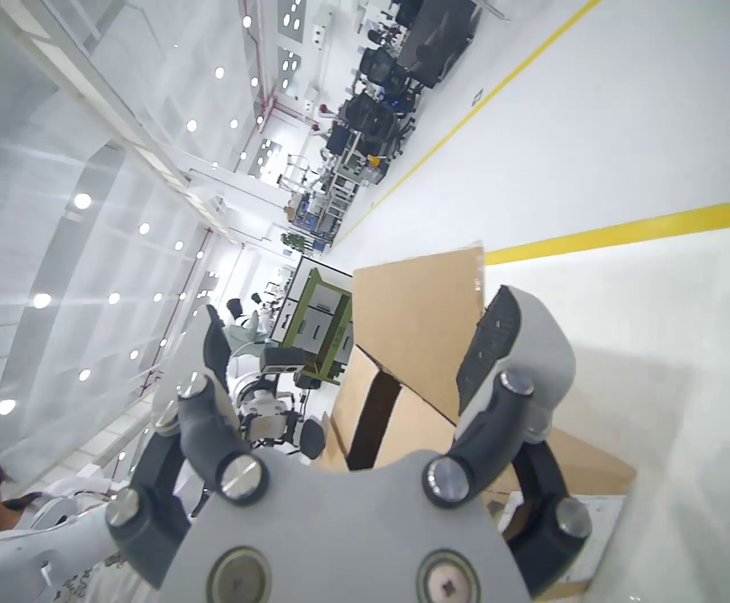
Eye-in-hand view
What is the depth value of the point at 328,373 (feet)?

About 6.1 feet

What distance is the point at 461,451 from the camera at (feet)?

About 0.2 feet

Figure out the depth difference between the point at 455,124 and the closer point at 530,27
Answer in feet.

About 2.1 feet

At what distance from the camera does the point at 337,211 appear (feet)?

About 19.7 feet

Give me the range from the camera to the point at 437,121. Answer in feet.

About 9.3 feet

In the actual world, the point at 455,124 is how far from the point at 530,27 (feet)?

About 2.7 feet

From this vantage point, how far off is the point at 508,109 (feet)?

About 5.5 feet

